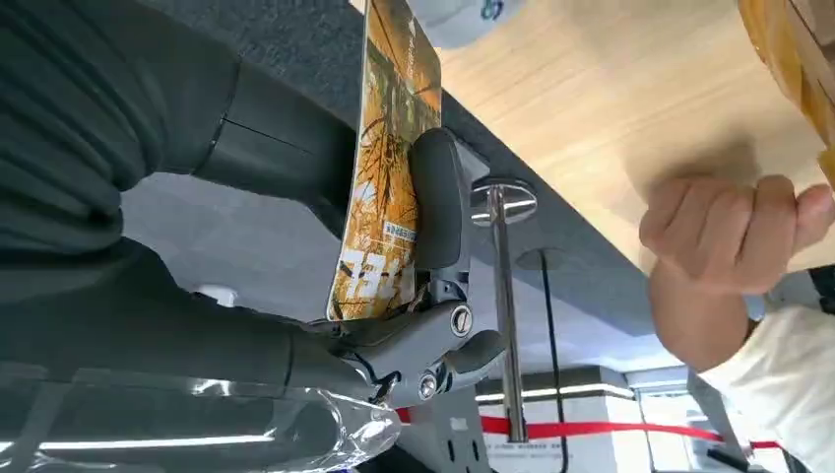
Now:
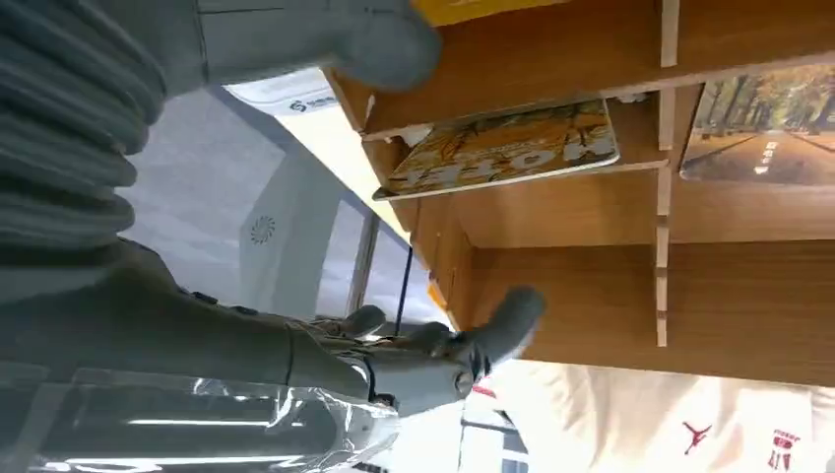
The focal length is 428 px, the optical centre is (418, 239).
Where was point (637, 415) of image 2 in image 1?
out of view
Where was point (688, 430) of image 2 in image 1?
out of view
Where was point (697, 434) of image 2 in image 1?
out of view
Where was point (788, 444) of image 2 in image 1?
out of view
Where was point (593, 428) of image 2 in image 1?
out of view
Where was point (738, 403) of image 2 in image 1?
out of view
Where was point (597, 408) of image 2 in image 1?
out of view
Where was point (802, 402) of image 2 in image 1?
out of view
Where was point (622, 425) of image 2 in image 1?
out of view
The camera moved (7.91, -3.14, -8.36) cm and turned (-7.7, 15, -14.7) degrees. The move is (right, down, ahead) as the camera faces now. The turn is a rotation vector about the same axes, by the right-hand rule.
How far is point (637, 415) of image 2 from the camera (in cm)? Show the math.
Match in image 1: out of view, so can't triangulate
Depth by eye: about 66.3 cm
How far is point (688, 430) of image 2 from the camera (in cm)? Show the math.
Match in image 1: out of view, so can't triangulate
Depth by eye: about 65.3 cm
